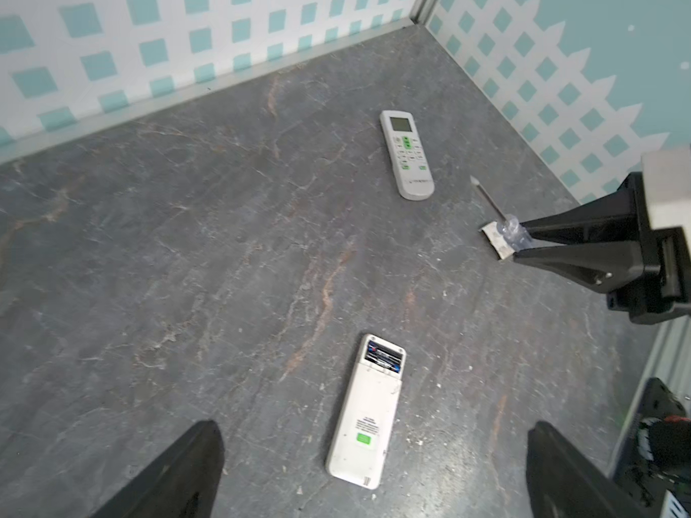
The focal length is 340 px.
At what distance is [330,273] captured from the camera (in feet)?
1.40

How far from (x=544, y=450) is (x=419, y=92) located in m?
0.62

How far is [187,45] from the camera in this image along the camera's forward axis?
0.45m

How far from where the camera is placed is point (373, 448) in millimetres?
352

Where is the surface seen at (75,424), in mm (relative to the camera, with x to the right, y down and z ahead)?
(-229, 132, 313)

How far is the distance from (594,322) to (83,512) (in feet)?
2.17

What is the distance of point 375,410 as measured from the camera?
367 mm

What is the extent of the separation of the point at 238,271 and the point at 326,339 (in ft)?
0.41

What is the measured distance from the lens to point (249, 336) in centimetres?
37.6

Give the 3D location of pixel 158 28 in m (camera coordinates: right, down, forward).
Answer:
(-0.216, -0.251, 0.407)

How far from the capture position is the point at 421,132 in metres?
0.56

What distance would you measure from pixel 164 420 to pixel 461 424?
318 millimetres

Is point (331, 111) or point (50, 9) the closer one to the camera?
point (50, 9)

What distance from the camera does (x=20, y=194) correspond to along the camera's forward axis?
14.39 inches

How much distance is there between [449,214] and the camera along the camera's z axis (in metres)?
0.52

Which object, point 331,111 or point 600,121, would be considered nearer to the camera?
point 331,111

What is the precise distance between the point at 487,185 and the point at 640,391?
38.3 cm

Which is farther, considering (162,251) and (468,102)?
(468,102)

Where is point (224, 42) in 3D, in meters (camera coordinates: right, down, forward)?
(-0.164, -0.280, 0.477)

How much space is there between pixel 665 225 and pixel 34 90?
0.56 m

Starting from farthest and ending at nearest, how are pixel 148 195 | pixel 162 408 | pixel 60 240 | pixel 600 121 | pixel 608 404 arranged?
pixel 600 121 > pixel 608 404 > pixel 148 195 > pixel 60 240 > pixel 162 408

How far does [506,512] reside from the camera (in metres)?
0.38

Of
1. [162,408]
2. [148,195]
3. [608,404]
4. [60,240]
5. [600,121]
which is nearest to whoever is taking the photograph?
[162,408]
